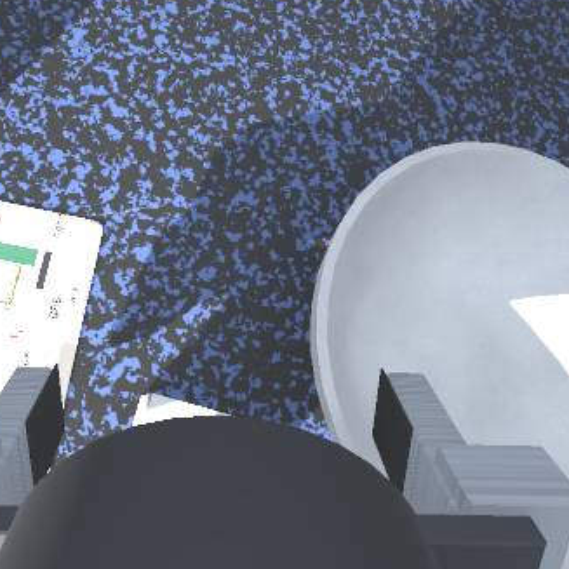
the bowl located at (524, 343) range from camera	21.3 cm
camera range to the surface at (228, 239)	18.6 cm
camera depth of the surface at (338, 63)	22.1 cm
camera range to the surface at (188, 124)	19.1 cm
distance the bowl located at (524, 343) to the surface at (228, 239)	11.6 cm
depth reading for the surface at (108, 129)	17.9 cm
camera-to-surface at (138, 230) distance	17.6 cm
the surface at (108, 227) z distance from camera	17.2 cm
